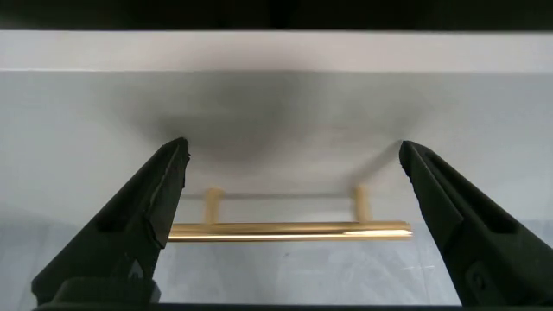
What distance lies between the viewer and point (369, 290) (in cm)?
52.2

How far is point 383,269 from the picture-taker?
1.760 ft

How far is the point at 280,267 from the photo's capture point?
54.7 centimetres

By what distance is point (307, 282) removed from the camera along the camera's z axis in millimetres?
533

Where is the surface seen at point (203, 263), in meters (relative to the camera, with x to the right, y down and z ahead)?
(-0.138, 0.215, 0.555)

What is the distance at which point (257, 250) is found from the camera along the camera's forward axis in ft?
1.835

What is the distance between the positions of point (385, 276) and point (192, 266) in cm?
37.4

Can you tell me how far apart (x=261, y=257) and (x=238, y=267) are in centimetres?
4.9

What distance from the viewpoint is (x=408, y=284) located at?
0.525 metres

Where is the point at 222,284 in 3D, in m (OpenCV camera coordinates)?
(-0.098, 0.249, 0.537)

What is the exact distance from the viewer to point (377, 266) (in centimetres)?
54.0

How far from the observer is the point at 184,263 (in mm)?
556

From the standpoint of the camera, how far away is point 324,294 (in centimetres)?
52.3

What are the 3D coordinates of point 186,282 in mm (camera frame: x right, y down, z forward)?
(-168, 248, 540)
